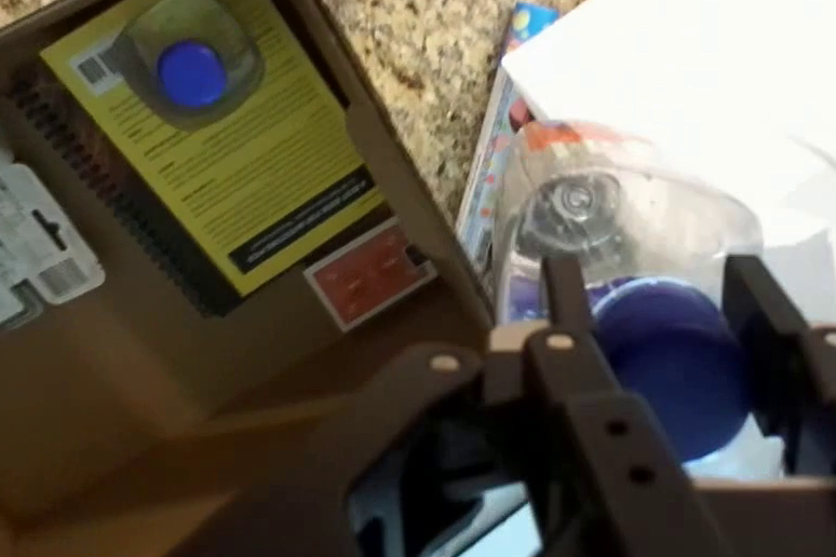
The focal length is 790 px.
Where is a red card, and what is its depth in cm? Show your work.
Location: (371, 271)
Endpoints: (351, 242), (389, 306)
Span in the image = √((389 - 351)² + (306 - 242)²) = 74 px
Actual span ≈ 6.4 cm
Depth = focal length × actual span / span in the image = 790 × 6.4 / 74 = 68.3 cm
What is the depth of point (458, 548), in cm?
62.1
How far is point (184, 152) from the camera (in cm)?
54.3
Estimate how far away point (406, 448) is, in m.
0.102
